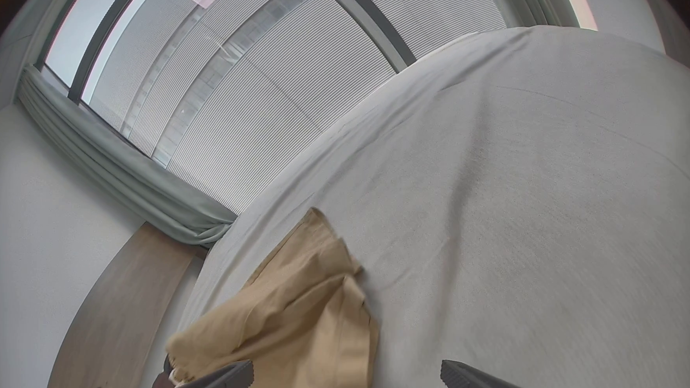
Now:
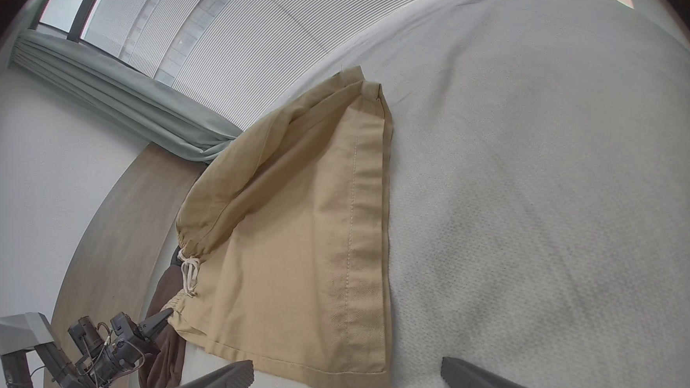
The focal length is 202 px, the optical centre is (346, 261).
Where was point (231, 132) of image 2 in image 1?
[225, 216]
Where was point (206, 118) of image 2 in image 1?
[200, 202]
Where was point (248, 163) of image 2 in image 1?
[229, 344]
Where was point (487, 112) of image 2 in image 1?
[501, 348]
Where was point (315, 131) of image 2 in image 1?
[296, 326]
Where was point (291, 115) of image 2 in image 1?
[266, 316]
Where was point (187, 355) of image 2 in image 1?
out of view
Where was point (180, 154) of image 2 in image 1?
[175, 236]
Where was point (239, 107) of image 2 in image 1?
[232, 190]
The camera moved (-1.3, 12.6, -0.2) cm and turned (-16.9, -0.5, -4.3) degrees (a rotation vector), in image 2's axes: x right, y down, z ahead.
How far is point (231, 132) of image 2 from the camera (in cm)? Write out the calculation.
Same point in image 1: (225, 216)
Lens distortion: too large to triangulate
Estimated depth ≈ 100.2 cm
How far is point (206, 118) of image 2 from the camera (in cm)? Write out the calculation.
Same point in image 1: (200, 202)
Lens distortion: too large to triangulate
Estimated depth ≈ 86.6 cm
